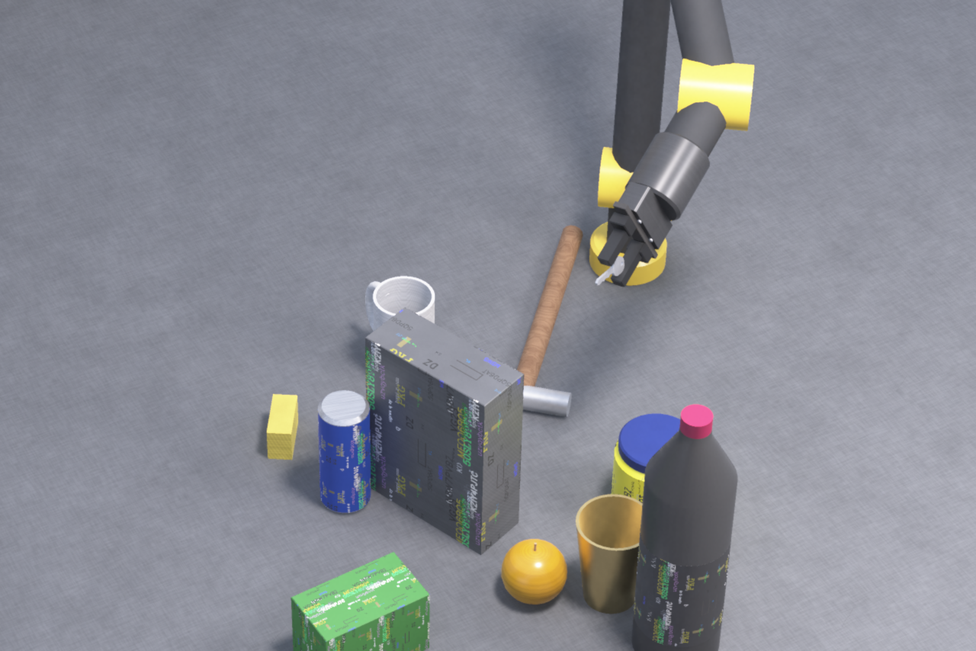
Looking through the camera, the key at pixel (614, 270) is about 2.73 m away.
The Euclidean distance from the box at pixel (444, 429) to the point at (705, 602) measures 0.32 m.
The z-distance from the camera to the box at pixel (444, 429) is 2.75 m.
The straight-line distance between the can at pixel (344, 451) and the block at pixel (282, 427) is 0.13 m.
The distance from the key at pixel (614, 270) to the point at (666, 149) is 0.13 m.
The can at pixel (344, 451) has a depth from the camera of 2.80 m.
